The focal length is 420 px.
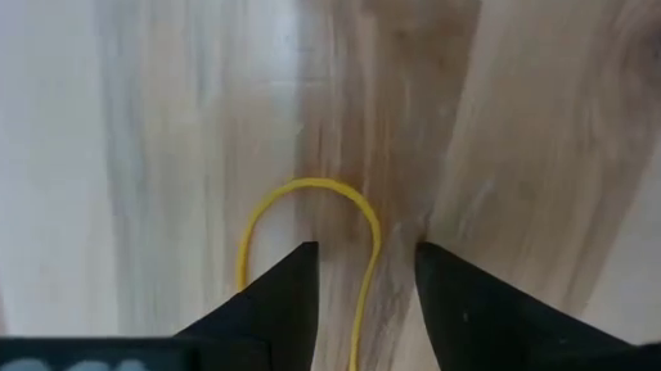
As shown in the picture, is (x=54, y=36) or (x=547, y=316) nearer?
(x=547, y=316)

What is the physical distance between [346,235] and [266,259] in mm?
22

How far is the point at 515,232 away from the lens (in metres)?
0.088

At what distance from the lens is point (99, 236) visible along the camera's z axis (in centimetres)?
10.9

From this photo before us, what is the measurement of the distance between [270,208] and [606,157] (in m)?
0.071

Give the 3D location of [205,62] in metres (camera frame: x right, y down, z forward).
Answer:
(-0.026, -0.026, 0.088)

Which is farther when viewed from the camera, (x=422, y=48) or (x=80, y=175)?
(x=80, y=175)

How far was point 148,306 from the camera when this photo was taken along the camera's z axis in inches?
4.51

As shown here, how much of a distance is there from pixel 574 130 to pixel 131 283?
0.113 m

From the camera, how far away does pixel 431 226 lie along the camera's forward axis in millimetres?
92

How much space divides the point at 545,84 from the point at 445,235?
3.7 cm

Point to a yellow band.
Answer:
(309, 198)

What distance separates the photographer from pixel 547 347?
0.185 ft

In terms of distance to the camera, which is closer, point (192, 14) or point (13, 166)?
point (192, 14)

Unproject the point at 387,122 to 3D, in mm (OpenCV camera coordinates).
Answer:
(12, -13, 85)

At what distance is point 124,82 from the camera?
9.3 cm

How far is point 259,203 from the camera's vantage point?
98 millimetres

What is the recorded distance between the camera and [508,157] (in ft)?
0.271
